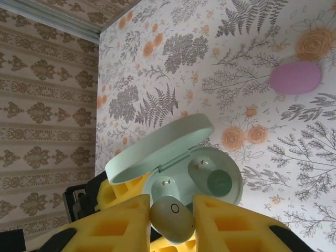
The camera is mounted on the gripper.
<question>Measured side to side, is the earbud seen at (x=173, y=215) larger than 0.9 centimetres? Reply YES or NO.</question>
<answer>YES</answer>
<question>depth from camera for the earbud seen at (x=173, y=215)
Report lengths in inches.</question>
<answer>It's roughly 3.4 inches from the lens.</answer>
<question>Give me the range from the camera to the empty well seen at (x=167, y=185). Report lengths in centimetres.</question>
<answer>11.6 centimetres from the camera.</answer>
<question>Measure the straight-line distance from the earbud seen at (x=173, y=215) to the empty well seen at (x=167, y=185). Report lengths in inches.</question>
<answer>About 1.2 inches.</answer>
